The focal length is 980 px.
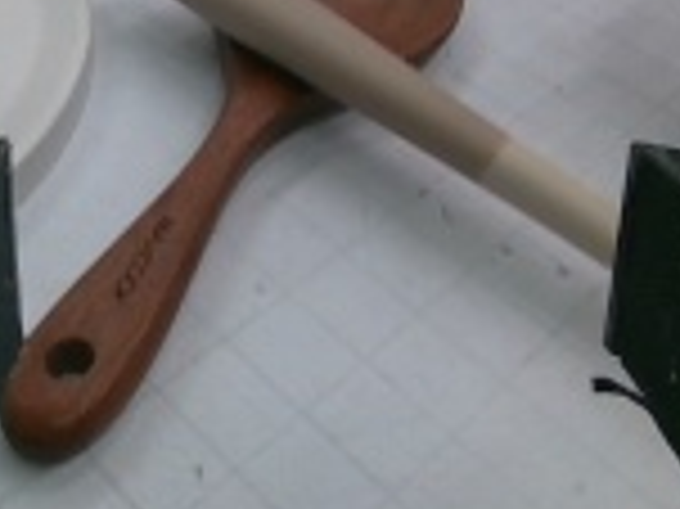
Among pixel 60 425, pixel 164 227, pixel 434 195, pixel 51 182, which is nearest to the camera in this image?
pixel 60 425

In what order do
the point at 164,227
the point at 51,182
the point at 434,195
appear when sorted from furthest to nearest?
1. the point at 434,195
2. the point at 51,182
3. the point at 164,227

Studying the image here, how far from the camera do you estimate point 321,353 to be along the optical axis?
0.215m

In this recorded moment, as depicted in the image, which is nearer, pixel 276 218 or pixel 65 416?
pixel 65 416

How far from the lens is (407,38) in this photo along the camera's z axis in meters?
0.279

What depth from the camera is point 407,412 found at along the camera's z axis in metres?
0.210

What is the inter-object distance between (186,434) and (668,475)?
0.324ft

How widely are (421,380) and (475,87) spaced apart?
0.106 meters

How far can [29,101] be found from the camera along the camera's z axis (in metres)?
0.233

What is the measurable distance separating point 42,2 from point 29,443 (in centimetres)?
13.6

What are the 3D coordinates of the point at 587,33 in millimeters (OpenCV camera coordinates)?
(78, -71, 318)

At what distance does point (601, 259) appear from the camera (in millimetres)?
225

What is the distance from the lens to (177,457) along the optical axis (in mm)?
192

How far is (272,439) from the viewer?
19.9 cm

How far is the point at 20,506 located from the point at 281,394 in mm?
57

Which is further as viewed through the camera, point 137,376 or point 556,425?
point 556,425

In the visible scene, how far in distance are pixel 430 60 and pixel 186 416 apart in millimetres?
135

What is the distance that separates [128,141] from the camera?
24.6cm

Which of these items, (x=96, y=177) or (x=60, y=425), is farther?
(x=96, y=177)

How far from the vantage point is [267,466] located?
195mm

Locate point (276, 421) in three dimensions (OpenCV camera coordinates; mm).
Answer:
(-13, 33, 202)

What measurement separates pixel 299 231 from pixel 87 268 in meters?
0.056

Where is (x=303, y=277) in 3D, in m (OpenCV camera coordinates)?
(-0.009, 0.005, 0.228)
